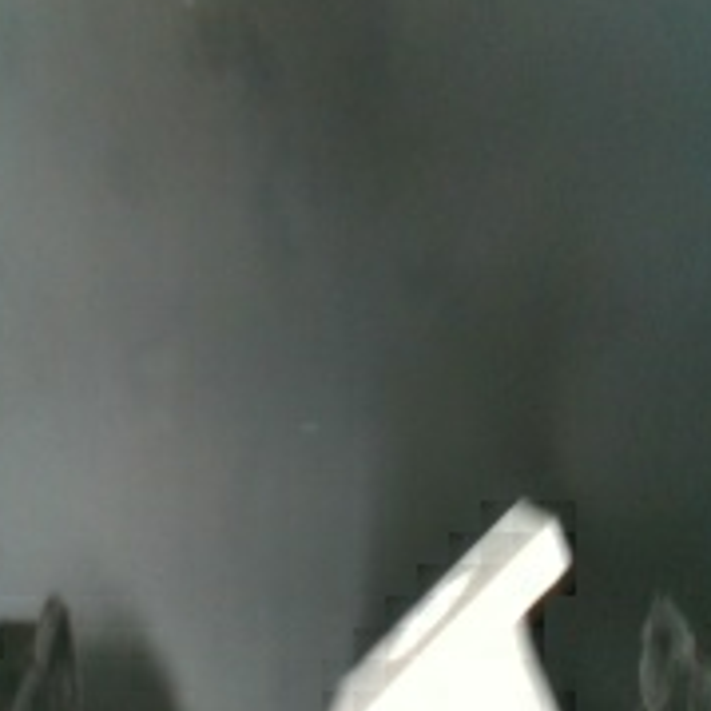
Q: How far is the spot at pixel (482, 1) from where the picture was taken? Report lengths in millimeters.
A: around 166 mm
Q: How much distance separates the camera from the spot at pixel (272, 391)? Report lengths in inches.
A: around 6.9 in
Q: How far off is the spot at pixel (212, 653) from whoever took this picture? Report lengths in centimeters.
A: around 18.0 cm
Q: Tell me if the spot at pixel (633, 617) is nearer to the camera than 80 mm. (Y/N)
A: N
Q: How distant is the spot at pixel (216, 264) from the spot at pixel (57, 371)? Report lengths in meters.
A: around 0.049 m
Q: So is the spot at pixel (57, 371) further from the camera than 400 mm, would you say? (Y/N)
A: N
